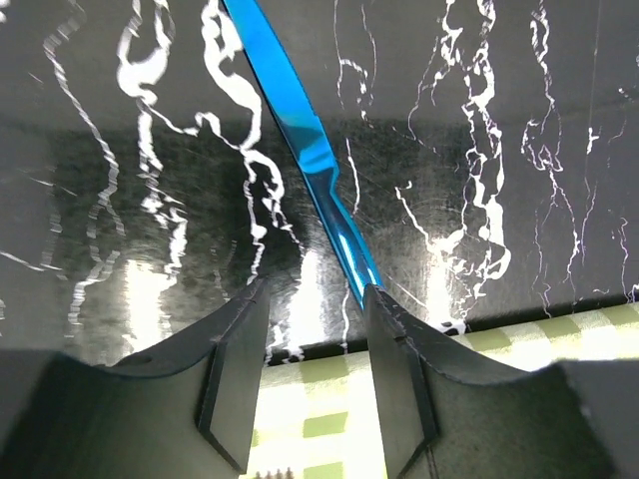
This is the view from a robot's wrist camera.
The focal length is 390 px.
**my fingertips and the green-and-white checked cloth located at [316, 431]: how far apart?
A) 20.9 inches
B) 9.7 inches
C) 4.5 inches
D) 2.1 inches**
C) 4.5 inches

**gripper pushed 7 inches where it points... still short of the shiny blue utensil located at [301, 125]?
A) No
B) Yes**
A) No

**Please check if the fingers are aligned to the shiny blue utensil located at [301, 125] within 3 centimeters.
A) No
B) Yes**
B) Yes

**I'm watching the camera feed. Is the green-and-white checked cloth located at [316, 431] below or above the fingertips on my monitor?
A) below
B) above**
A) below

